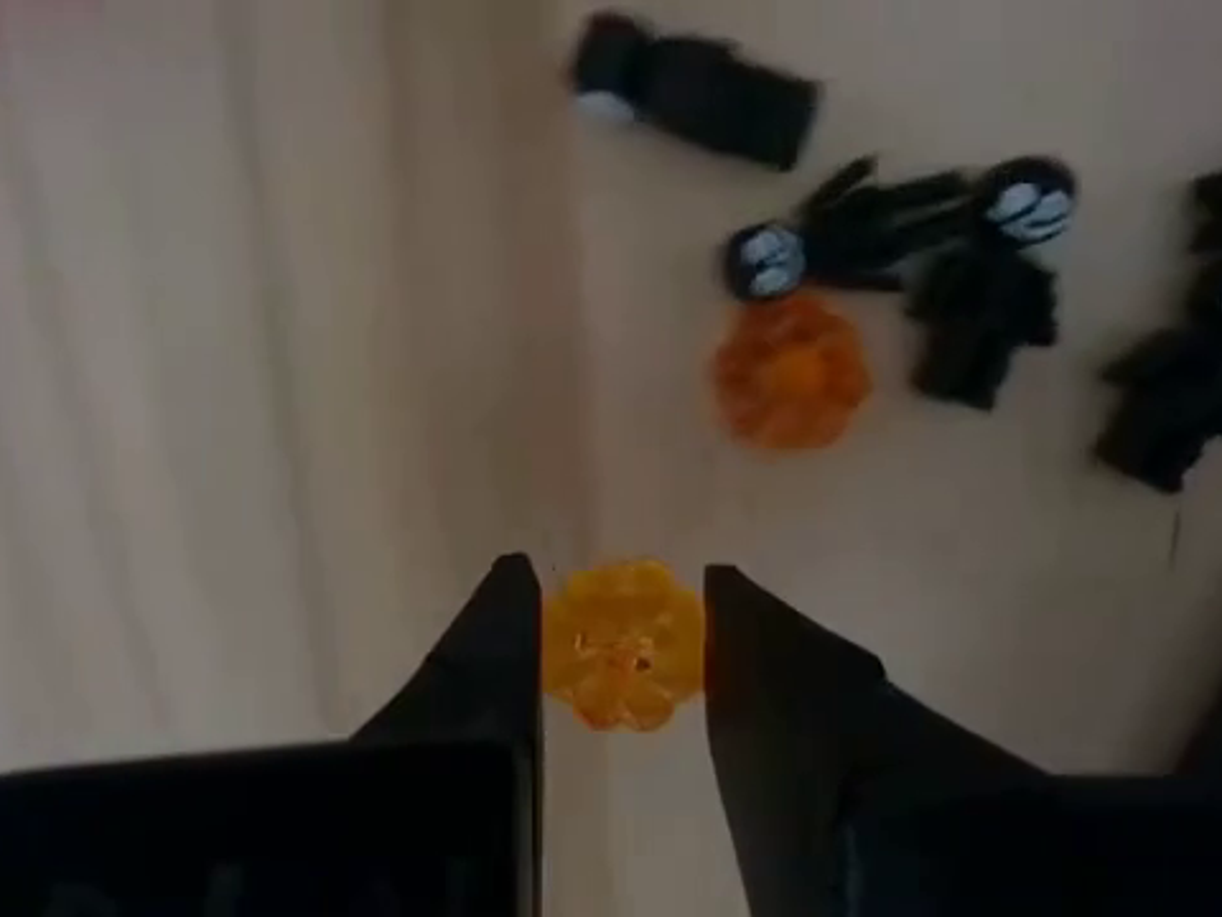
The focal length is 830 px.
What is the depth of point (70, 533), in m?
0.143
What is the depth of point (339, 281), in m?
0.128
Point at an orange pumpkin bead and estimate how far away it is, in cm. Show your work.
Pixel: (625, 622)
Endpoints: (623, 564), (623, 724)
Apparent size = 724 − 564 = 160 px
Real size ≈ 1.9 cm
Distance = focal length × real size ÷ apparent size = 830 × 1.9 ÷ 160 = 9.9 cm
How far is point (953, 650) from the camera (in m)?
0.132
